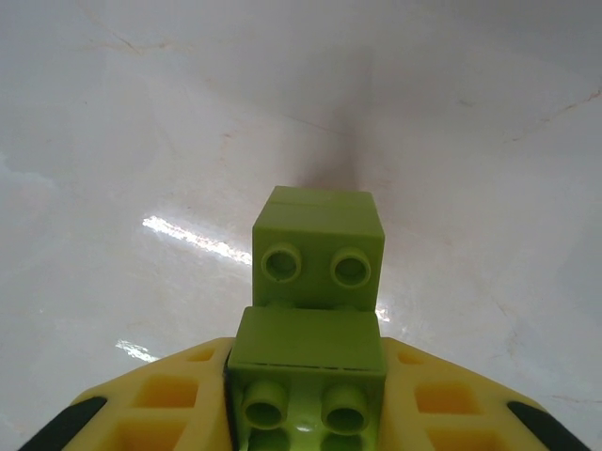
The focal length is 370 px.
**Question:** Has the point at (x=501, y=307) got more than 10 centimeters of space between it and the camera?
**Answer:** Yep.

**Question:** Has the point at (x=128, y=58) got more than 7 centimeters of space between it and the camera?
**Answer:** Yep.

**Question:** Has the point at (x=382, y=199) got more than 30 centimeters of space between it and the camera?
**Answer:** Nope.

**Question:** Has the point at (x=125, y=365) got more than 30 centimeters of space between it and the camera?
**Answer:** Nope.

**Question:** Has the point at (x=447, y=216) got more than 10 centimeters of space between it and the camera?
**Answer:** Yep.

